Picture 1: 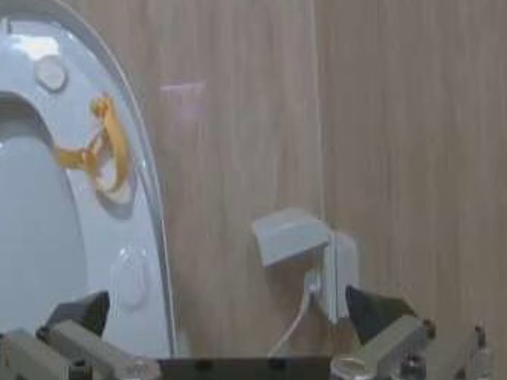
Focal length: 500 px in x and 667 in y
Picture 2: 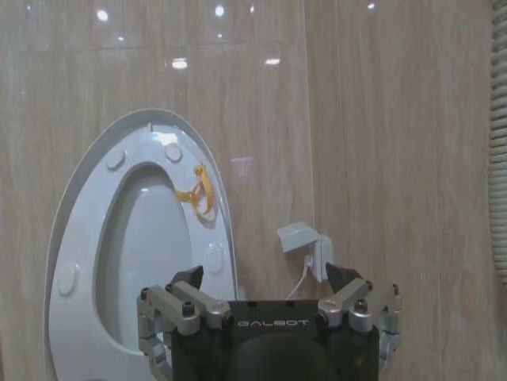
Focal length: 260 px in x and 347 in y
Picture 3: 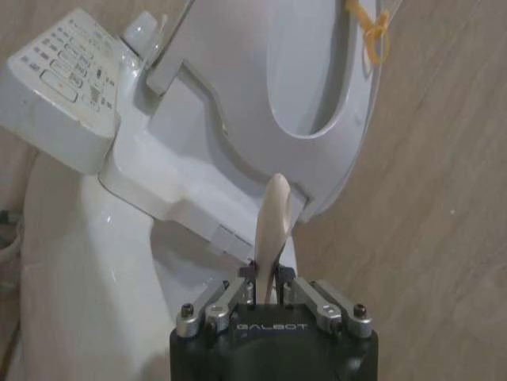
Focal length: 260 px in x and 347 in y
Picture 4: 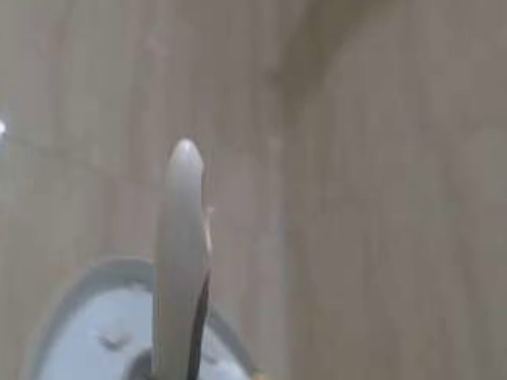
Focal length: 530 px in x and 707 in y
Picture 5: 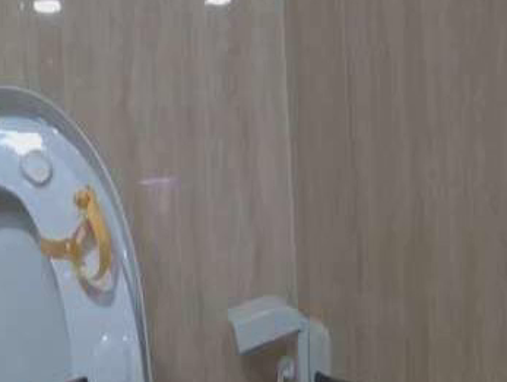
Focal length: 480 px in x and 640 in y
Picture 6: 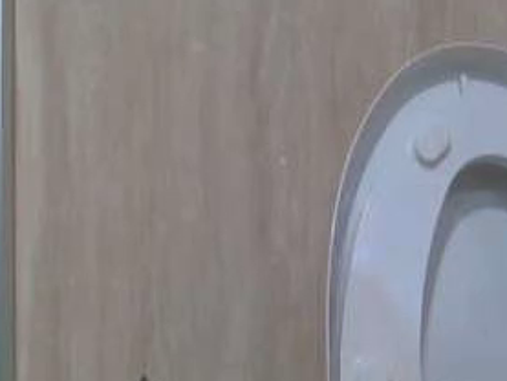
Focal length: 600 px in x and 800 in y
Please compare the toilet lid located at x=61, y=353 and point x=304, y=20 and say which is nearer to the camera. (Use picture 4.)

Pretty sure it's the toilet lid located at x=61, y=353.

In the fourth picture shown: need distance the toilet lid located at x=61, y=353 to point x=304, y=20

Roughly 92.7 centimeters in a straight line.

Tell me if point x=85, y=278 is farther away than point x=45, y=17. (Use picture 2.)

Nope.

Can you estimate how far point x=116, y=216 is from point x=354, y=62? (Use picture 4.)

About 54.5 centimeters, straight-line.

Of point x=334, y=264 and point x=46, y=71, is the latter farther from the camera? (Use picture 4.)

Nope.

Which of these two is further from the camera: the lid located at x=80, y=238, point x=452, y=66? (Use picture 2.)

The lid located at x=80, y=238 is deeper.

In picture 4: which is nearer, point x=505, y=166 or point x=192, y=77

I'd say point x=505, y=166.

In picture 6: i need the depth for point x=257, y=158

Somewhere near 86.8 centimeters.

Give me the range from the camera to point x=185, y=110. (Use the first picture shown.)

The depth is 85.7 centimeters.

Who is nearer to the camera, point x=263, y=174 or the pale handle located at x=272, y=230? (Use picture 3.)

The pale handle located at x=272, y=230 is in front.

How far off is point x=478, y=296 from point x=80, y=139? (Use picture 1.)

Somewhere around 41.8 centimeters.

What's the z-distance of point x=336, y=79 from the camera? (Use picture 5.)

Approximately 70.9 centimeters.

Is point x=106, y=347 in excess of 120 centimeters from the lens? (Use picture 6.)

Nope.

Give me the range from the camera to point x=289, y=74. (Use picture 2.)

Somewhere near 87.1 centimeters.

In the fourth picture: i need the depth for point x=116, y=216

It's about 92.5 centimeters away.

